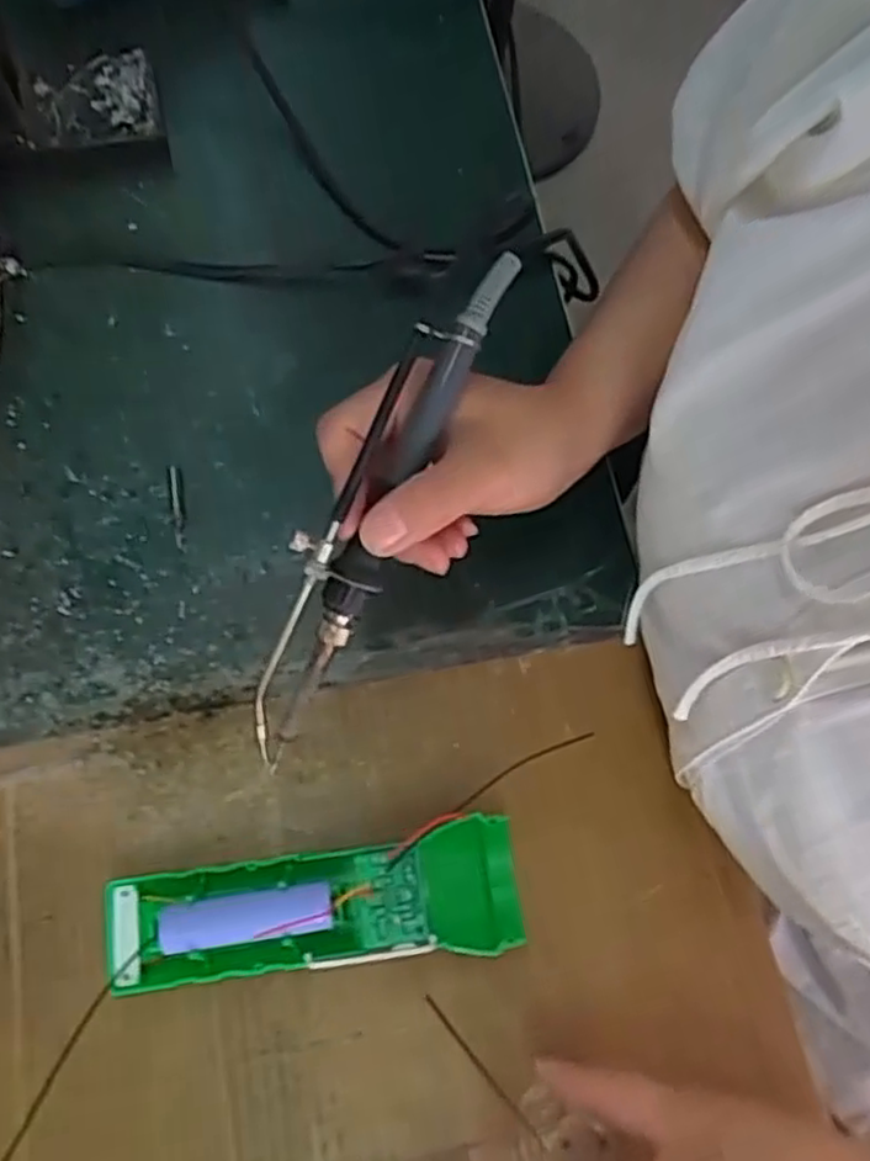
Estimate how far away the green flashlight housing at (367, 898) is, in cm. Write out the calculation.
Edges: (106, 927), (517, 882)
True size across the line of sight ≈ 16.3 cm
Size in pixels = √((517 − 106)² + (927 − 882)²) = 413 px
Focal length ≈ 870 px
Depth = focal length × true size / size in pixels = 870 × 16.3 / 413 = 34.3 cm
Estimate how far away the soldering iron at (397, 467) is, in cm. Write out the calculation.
Edges: (502, 253), (269, 771)
True size across the line of sight ≈ 21.0 cm
Size in pixels = √((502 − 269)² + (771 − 253)²) = 568 px
Depth = focal length × true size / size in pixels = 870 × 21.0 / 568 = 32.2 cm
